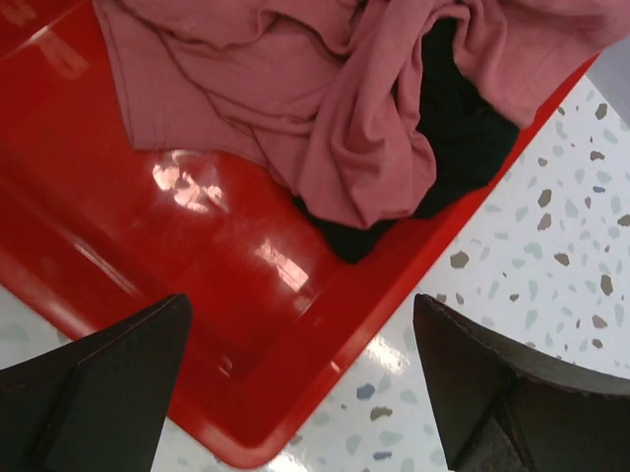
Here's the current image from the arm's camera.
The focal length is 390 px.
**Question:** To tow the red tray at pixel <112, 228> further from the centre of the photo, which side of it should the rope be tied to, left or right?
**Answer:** Left

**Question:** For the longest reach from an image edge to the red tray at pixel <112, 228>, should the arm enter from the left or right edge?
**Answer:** Right

